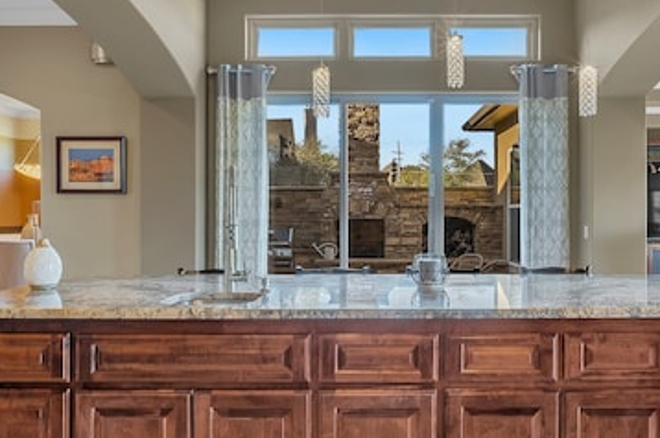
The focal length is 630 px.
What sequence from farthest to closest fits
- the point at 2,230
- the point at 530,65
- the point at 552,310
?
the point at 2,230 > the point at 530,65 > the point at 552,310

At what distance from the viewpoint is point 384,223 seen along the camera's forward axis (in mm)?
5957

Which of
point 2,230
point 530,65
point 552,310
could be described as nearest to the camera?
point 552,310

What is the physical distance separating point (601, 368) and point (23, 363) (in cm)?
209

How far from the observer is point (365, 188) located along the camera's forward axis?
591 cm

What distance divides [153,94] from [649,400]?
4.55 meters

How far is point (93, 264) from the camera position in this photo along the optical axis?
232 inches

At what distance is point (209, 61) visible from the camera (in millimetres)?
5738

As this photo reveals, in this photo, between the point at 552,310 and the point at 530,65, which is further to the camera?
the point at 530,65

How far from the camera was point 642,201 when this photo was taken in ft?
17.3

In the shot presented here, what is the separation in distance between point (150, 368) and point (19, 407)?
486mm

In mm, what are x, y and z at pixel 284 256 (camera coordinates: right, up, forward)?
(-410, -355, 5950)

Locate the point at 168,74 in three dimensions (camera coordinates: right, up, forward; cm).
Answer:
(-126, 115, 511)

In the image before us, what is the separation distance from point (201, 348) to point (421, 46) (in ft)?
13.6

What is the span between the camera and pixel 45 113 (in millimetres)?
5961

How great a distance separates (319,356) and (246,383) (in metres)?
0.28

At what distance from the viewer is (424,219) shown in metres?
5.93

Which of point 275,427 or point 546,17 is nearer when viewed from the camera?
point 275,427

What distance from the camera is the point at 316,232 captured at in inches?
236

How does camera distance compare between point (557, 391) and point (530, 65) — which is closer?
point (557, 391)

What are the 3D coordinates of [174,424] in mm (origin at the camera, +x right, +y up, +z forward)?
(-556, -742, 2324)

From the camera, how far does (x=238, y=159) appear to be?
5.52m

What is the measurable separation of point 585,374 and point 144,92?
439 cm
